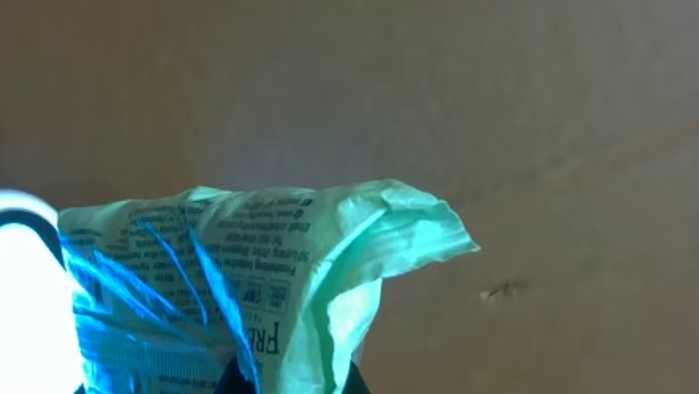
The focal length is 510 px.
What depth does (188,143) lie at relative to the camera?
9.36 inches

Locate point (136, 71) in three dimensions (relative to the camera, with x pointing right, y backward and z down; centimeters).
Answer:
(-10.0, -23.3, -5.9)

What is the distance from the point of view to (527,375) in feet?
0.789

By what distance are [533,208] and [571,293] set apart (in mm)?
42

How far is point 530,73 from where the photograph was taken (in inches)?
8.24

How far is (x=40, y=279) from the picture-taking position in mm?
170

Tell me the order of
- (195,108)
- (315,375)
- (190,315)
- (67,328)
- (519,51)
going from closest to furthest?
(315,375) → (190,315) → (67,328) → (519,51) → (195,108)

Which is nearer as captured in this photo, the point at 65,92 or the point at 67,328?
the point at 67,328

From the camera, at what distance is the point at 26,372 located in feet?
0.521

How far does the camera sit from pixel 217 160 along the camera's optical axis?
23.7cm

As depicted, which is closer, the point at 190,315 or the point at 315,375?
the point at 315,375

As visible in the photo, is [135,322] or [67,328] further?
[67,328]

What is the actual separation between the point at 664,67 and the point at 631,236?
6.7 centimetres

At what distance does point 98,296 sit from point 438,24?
0.163 m

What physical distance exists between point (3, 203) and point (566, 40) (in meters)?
0.215

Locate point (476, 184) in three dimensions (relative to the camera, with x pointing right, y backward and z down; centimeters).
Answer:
(5.4, -22.3, -0.5)

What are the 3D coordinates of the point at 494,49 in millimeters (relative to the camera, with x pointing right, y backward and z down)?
(57, -209, -59)

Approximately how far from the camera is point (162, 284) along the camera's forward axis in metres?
0.105

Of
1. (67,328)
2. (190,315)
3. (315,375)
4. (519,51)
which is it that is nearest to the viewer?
(315,375)

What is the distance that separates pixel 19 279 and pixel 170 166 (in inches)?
3.60

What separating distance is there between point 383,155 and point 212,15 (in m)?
0.097

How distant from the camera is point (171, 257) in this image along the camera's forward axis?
10.4 centimetres

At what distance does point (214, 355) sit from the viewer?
0.333 feet
